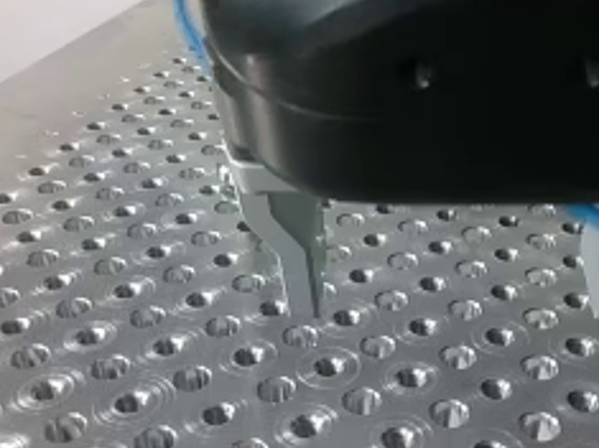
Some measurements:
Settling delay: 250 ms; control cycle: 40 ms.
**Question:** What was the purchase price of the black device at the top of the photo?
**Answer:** Cannot be determined from the photo.

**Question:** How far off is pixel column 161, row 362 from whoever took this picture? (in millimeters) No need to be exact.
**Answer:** 189

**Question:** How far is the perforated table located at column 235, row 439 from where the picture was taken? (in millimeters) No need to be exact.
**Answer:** 166

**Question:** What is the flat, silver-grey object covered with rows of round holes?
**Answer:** A perforated metal table.

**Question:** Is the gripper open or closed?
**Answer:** The gripper appears to be closed.

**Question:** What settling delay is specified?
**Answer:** The specified settling delay is 250 ms.

